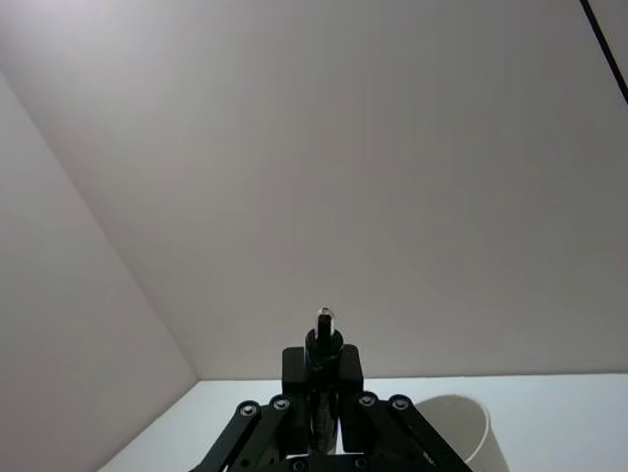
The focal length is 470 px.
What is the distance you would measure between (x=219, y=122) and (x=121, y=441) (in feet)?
1.865

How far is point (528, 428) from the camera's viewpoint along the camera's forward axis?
0.444m

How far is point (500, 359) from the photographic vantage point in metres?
0.513

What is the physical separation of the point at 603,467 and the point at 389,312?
0.850ft

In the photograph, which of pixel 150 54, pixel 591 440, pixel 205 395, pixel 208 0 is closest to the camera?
pixel 591 440

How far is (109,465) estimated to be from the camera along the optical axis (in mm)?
760

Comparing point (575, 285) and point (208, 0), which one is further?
point (208, 0)

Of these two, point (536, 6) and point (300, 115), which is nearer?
point (536, 6)

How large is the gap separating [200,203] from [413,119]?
14.00 inches

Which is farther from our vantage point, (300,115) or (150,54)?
(150,54)

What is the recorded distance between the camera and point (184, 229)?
28.68 inches

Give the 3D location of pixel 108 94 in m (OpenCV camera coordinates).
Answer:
(-0.303, -0.209, 0.682)

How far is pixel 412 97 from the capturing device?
0.437m

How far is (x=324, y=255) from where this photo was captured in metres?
0.593

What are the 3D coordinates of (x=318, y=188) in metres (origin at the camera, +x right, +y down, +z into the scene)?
(0.006, -0.056, 0.549)

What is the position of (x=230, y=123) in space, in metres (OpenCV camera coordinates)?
(-0.105, -0.140, 0.583)

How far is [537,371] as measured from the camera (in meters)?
0.491

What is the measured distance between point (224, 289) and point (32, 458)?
37.2 cm

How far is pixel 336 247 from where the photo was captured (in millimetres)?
576

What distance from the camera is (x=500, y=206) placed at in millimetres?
437

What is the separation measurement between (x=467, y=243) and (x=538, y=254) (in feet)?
0.222

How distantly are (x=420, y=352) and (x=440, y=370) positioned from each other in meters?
0.031

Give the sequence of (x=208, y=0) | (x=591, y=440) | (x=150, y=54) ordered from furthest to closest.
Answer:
(x=150, y=54) > (x=208, y=0) > (x=591, y=440)
